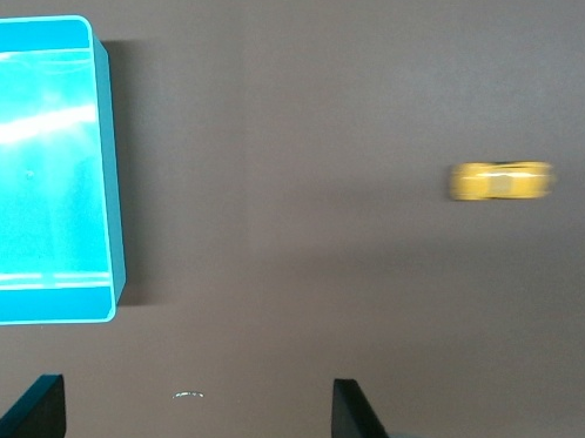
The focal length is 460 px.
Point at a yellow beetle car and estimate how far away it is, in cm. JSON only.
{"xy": [512, 180], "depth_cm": 56.6}
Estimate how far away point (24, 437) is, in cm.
12.2
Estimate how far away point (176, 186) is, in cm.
58.0
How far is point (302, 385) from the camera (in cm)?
63.5
